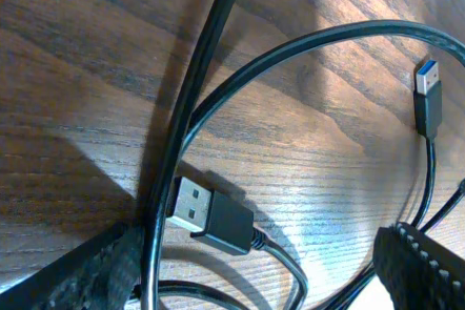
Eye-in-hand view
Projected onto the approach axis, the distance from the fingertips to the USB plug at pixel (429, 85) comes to 8 centimeters.
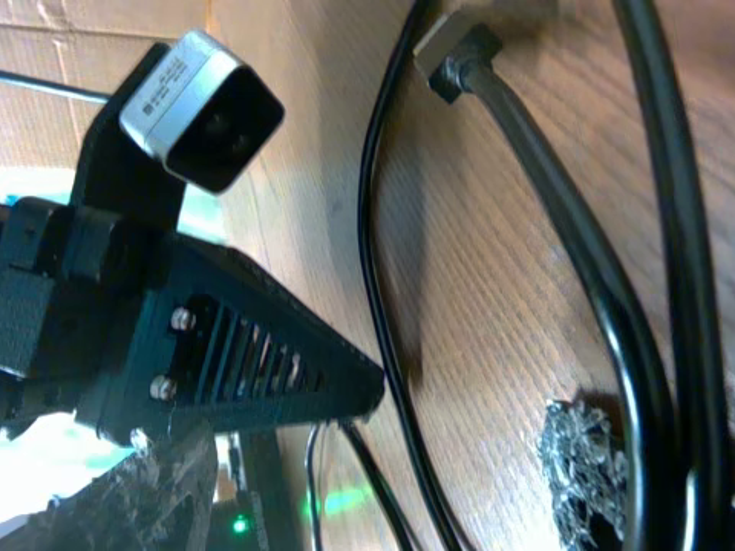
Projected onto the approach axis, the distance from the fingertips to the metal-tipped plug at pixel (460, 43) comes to 3 centimeters.
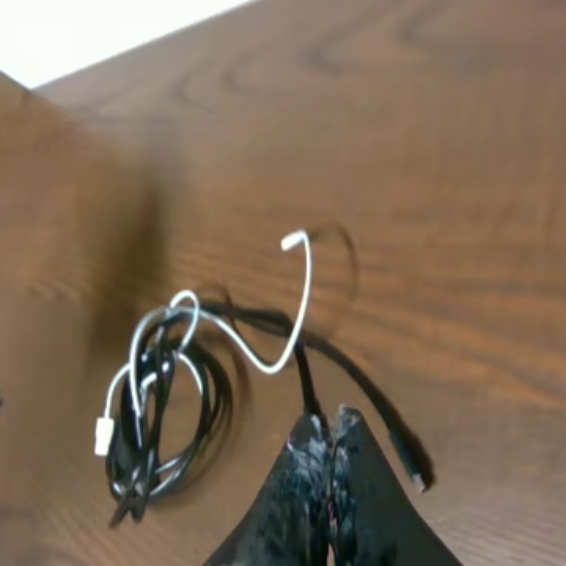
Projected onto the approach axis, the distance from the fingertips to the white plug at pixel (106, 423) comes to 24 centimeters.
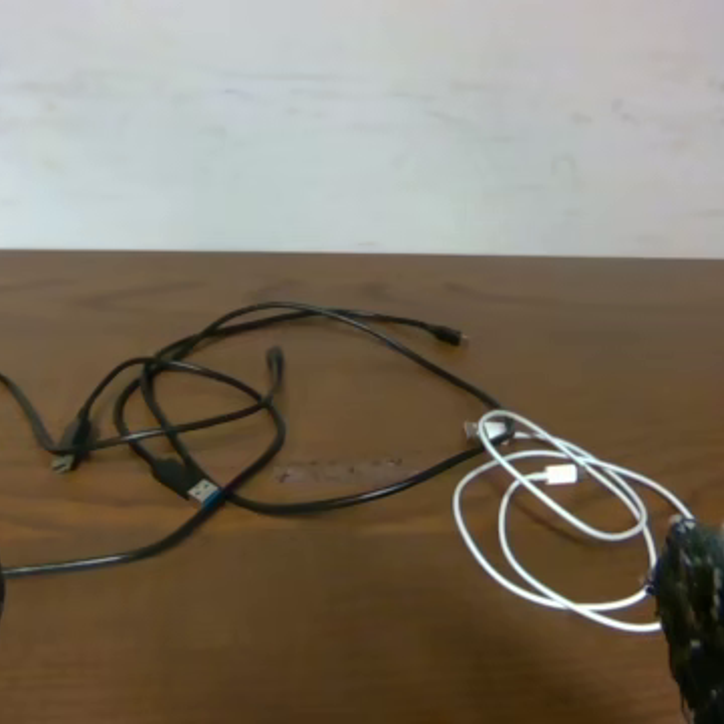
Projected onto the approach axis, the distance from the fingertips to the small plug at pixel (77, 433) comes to 25 centimeters.
